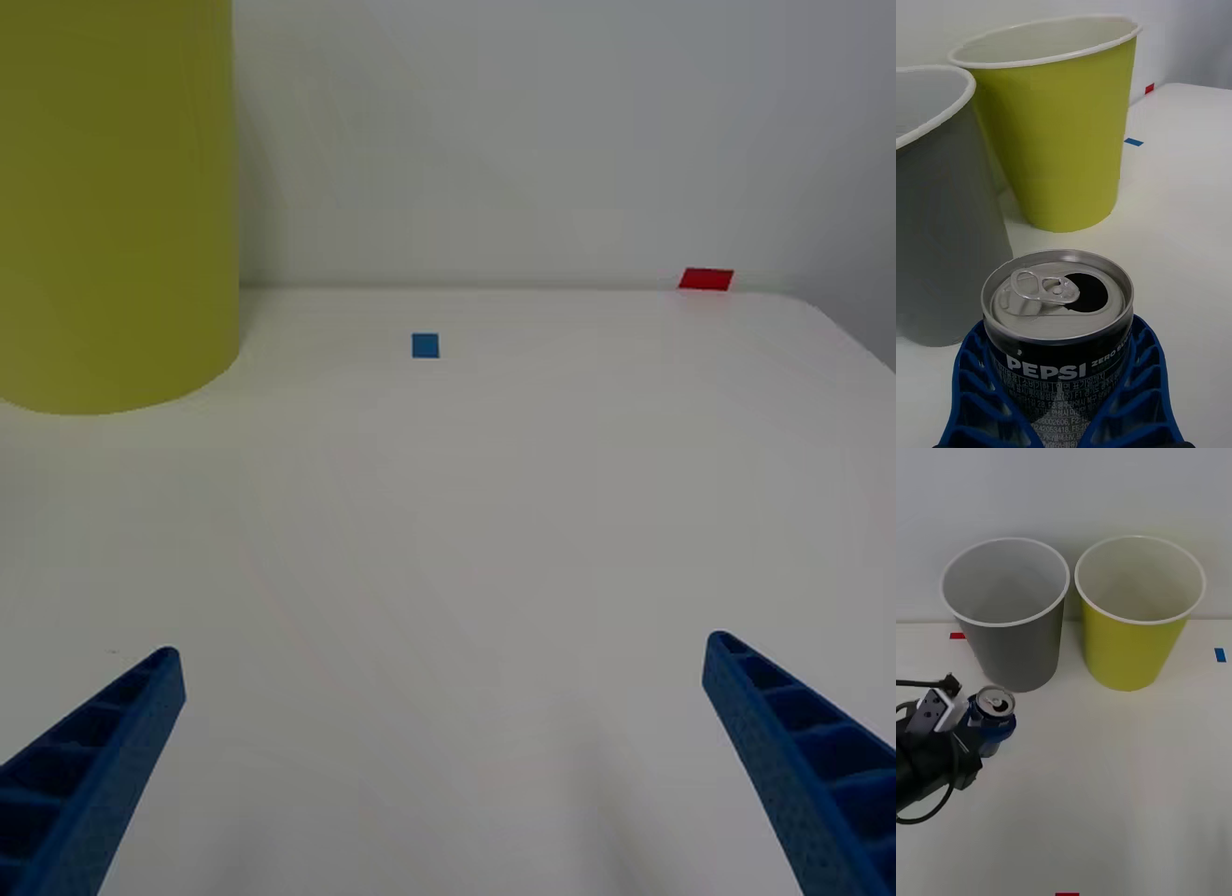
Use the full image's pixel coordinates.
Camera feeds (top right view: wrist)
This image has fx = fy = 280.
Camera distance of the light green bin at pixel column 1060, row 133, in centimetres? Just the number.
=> 28.4
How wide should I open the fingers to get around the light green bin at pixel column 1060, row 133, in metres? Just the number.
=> 0.176
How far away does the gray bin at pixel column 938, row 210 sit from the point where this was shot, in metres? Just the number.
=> 0.190
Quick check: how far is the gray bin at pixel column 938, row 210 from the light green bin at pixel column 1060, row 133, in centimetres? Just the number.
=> 15.2
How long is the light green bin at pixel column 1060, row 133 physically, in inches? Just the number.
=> 10.3
